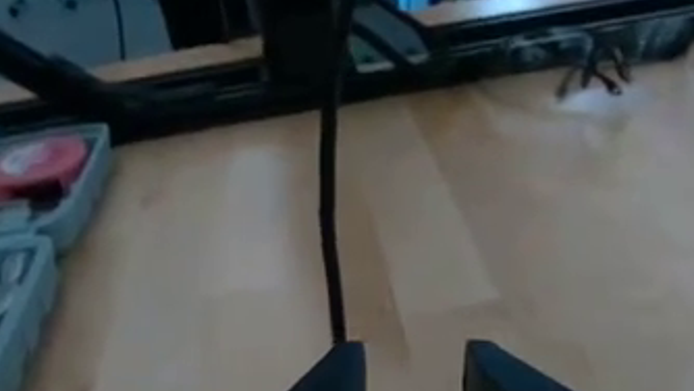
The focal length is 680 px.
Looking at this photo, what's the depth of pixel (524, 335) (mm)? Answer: 263
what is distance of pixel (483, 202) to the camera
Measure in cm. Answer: 34.8
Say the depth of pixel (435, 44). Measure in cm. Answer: 47.8
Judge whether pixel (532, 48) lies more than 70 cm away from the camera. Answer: nope
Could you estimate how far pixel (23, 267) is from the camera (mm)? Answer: 316
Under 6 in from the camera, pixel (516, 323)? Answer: nope
